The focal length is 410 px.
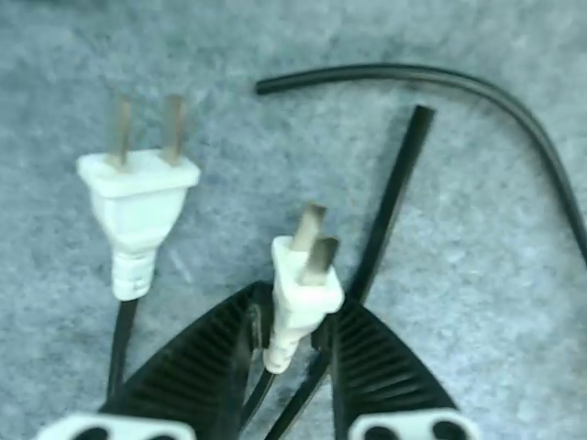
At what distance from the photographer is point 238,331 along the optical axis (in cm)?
10.0

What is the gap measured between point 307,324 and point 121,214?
50mm

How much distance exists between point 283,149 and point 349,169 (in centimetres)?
1.7

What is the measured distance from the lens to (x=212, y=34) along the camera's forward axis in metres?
0.091

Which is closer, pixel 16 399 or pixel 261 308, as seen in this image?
pixel 261 308

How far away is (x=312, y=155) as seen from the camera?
10.1cm

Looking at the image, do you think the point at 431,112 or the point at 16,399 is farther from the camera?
the point at 16,399

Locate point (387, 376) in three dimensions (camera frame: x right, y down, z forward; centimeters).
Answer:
(1.8, 3.4, 9.0)

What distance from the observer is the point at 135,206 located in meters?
0.090

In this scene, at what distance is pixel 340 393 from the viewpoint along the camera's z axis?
0.282 feet

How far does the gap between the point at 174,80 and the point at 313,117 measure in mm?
33

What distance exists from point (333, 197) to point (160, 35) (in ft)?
0.178

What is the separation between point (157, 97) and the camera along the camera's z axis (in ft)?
0.316

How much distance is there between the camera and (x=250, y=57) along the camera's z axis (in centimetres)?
9.3

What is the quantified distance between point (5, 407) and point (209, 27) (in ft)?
0.449

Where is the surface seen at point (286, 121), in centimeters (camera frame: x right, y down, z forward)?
(-0.4, -2.4, 9.8)

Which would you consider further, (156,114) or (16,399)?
(16,399)

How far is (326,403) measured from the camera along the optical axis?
13.1 centimetres

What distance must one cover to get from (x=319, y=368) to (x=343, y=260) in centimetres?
3.7

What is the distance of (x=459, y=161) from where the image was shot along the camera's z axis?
10.1 centimetres

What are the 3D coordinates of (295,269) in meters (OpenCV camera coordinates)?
(-0.002, 0.012, 0.098)
